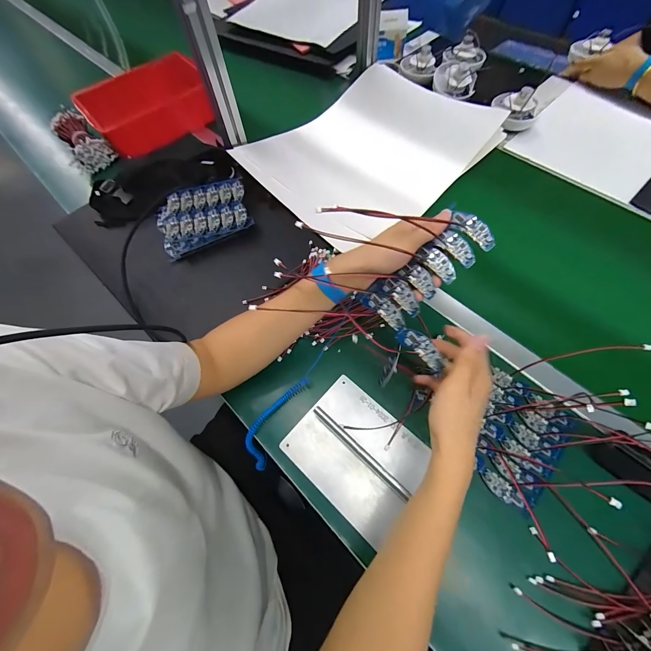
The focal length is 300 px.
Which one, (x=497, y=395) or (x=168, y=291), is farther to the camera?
(x=168, y=291)

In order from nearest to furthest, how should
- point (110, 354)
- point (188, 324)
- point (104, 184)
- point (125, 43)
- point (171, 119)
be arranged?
point (110, 354), point (188, 324), point (104, 184), point (171, 119), point (125, 43)

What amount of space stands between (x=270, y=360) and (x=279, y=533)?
0.406 m

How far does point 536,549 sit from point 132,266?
78.6 centimetres

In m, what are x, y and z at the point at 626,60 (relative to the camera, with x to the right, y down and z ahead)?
(0.672, -0.591, 0.659)

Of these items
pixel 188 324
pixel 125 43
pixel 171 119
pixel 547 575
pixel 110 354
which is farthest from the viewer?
pixel 125 43

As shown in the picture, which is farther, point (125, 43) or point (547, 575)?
point (125, 43)

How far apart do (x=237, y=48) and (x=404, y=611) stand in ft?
4.602

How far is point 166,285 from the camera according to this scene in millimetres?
579

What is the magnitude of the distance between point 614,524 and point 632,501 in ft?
0.130

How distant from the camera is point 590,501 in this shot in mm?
381

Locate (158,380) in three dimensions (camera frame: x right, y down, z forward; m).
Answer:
(-0.181, 0.060, 0.320)

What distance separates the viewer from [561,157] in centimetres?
70.0

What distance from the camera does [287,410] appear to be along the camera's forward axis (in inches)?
18.09

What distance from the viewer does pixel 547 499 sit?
374 mm

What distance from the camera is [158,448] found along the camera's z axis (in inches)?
12.35

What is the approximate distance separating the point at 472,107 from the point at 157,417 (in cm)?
86.7

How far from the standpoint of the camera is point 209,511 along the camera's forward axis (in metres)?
0.360

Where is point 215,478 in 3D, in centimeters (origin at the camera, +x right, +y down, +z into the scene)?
(-15.4, 21.5, 41.5)

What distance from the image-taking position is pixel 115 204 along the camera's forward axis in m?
0.629

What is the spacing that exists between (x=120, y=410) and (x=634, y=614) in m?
0.581

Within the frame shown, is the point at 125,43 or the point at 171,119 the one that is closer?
the point at 171,119

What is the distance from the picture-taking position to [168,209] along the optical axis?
610mm
